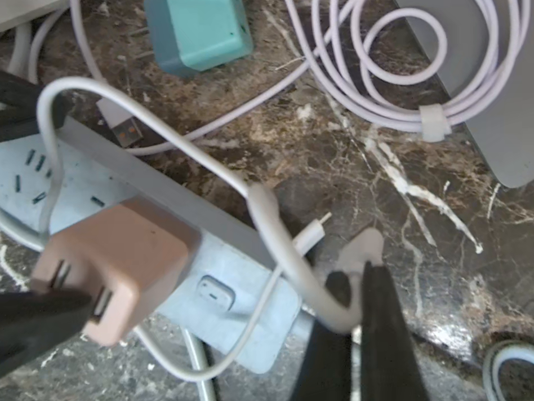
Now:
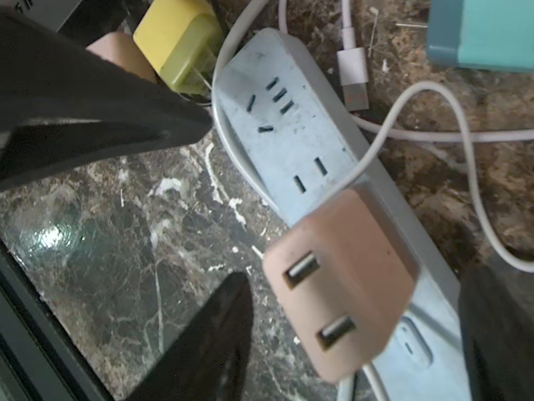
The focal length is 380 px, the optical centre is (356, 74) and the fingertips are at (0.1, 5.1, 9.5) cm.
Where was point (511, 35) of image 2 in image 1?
[213, 31]
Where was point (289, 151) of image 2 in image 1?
[66, 204]
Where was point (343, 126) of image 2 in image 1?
[109, 160]
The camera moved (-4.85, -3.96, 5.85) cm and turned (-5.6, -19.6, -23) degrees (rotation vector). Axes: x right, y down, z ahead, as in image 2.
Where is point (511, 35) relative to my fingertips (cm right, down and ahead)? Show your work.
In image 1: (213, 31)
Lens distortion: small
With the camera's turn undone = (213, 31) rotated by (5.6, 19.6, 23) degrees = (378, -29)
Shift in x = 378 - 511 = -133 px
Pixels from centre = 378 - 356 = 22 px
Depth = (focal length · move right - pixels from centre · move ahead) / shift = (380 · (-4.85) - 22 · 5.85) / (-133) = (-1843 - 128.7) / (-133) = -1971.7 / (-133) = 14.8 cm
Right of the camera = (x - centre x) · depth / focal length = (511 - 356) · 14.8 / 380 = 6.0 cm
Down from the camera = (y - centre y) · depth / focal length = (35 - 74) · 14.8 / 380 = -1.5 cm
From the fingertips = (right, down, depth) - fingertips = (6.0, -1.5, 14.8) - (0.1, 5.1, 9.5) = (5.9, -6.6, 5.3) cm
If I closed now, would that point be between the fingertips? no
